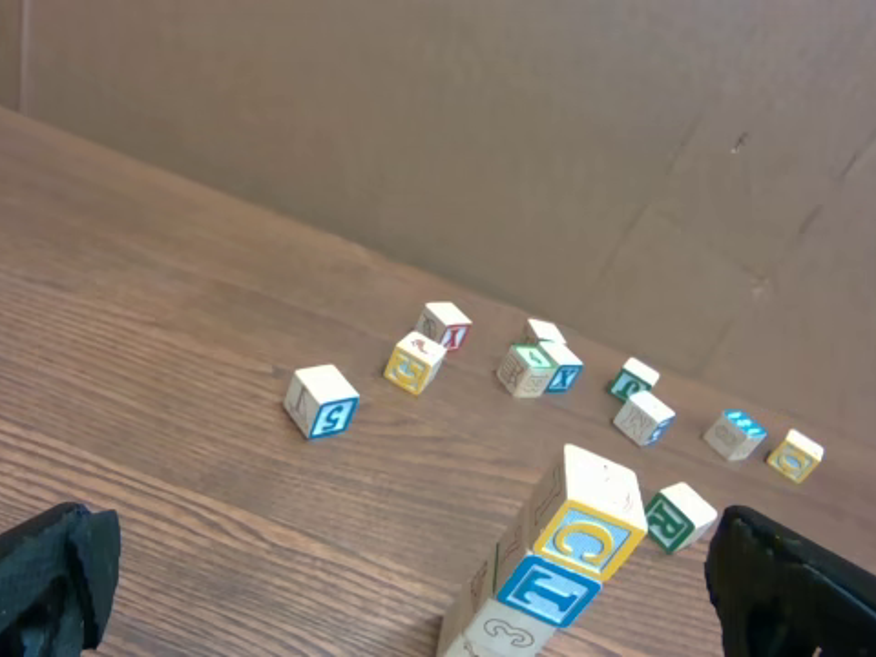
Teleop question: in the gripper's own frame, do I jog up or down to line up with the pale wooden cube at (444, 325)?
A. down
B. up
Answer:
A. down
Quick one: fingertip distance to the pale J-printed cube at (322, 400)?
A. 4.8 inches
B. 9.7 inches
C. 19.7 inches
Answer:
B. 9.7 inches
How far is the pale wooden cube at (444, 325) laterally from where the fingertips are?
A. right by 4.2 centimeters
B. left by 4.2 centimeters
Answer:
A. right by 4.2 centimeters
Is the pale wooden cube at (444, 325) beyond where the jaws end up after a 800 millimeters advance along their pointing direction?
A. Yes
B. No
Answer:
B. No
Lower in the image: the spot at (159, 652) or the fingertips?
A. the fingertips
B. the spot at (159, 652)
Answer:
B. the spot at (159, 652)
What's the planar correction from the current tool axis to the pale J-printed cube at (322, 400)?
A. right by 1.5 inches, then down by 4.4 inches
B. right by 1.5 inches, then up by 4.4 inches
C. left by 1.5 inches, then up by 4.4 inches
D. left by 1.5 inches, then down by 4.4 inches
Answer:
D. left by 1.5 inches, then down by 4.4 inches
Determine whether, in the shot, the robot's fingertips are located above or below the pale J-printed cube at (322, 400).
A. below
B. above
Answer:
A. below
